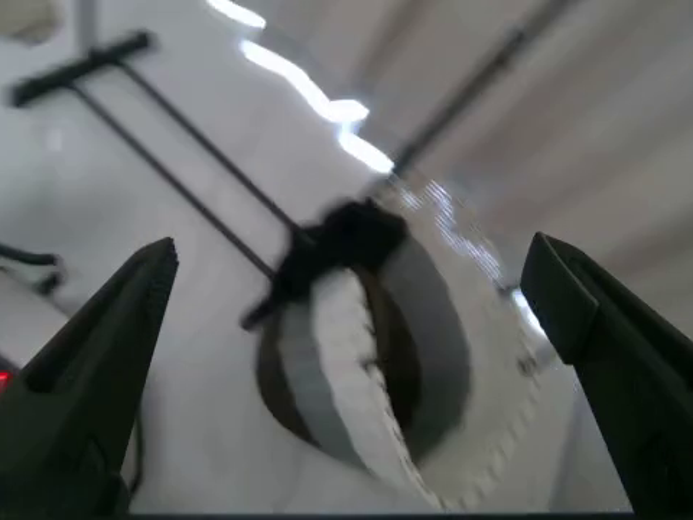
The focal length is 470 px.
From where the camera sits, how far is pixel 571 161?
113.1 centimetres

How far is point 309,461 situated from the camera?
0.985m

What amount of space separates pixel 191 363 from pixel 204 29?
3.114ft

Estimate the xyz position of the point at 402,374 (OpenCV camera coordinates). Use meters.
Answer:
(0.112, 0.236, 0.981)

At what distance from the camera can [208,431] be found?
926 mm

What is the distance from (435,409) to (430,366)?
0.093 metres

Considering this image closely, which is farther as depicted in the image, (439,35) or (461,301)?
(439,35)

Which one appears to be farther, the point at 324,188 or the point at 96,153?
the point at 324,188

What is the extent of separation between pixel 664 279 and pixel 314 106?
1.039 metres

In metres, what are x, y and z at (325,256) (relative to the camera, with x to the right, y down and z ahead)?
(-0.032, -0.006, 0.671)

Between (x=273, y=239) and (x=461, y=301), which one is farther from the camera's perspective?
(x=273, y=239)

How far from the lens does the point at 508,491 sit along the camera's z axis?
3.825 feet

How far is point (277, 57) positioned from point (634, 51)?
36.01 inches

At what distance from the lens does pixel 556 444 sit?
4.256 ft

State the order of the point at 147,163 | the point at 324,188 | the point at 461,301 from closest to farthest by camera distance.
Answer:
the point at 461,301
the point at 147,163
the point at 324,188

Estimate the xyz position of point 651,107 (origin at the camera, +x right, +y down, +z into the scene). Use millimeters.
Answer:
(607, -305, 973)

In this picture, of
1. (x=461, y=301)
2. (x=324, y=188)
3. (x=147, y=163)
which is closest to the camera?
(x=461, y=301)

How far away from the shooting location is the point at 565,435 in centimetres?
132.7

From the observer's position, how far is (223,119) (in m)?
1.238

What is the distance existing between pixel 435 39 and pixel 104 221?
87.5 cm

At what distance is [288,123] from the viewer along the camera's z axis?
1.327 meters

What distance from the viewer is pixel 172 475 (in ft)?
2.857

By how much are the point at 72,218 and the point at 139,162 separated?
0.681ft
